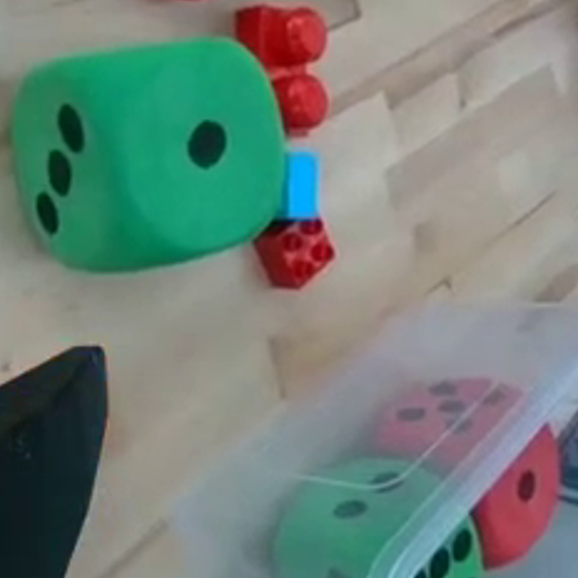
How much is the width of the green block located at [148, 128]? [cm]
10.3
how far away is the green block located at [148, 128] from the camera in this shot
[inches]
10.8
